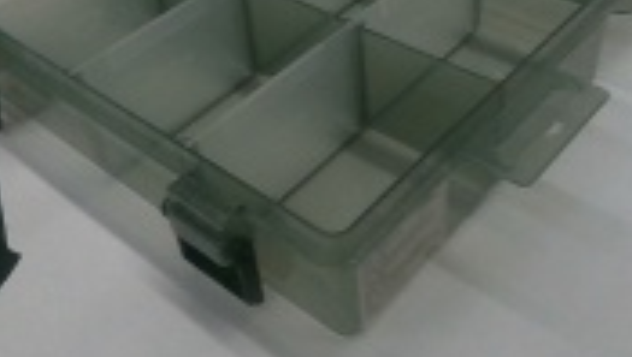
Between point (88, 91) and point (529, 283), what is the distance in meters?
0.126

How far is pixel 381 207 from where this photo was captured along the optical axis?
170 millimetres

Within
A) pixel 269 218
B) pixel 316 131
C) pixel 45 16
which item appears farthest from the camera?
pixel 45 16

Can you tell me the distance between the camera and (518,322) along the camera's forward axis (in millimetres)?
195

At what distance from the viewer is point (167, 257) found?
220 millimetres

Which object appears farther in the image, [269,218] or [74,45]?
[74,45]

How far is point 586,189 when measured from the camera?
8.79 inches

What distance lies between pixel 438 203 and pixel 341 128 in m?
0.051

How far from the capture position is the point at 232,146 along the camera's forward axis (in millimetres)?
202

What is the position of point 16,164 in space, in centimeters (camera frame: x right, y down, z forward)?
(-9.6, -0.5, 25.2)

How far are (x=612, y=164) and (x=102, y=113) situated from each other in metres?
0.145

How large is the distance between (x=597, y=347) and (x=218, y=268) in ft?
0.307

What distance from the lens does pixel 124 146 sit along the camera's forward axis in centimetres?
20.9

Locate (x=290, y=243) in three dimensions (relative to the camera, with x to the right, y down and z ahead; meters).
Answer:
(-0.005, 0.014, 0.175)

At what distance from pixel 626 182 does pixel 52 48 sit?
187 millimetres

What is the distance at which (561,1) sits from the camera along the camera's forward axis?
0.804 ft

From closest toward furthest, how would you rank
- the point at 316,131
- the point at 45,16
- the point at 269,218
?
1. the point at 269,218
2. the point at 316,131
3. the point at 45,16

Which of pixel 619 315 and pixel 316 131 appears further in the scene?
pixel 316 131

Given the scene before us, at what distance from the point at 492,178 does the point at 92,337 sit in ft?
0.380

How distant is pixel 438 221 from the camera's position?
20.2 cm

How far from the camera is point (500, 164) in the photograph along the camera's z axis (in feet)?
0.610

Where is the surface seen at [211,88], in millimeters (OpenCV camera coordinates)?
(-34, -30, 258)

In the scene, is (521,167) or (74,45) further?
(74,45)
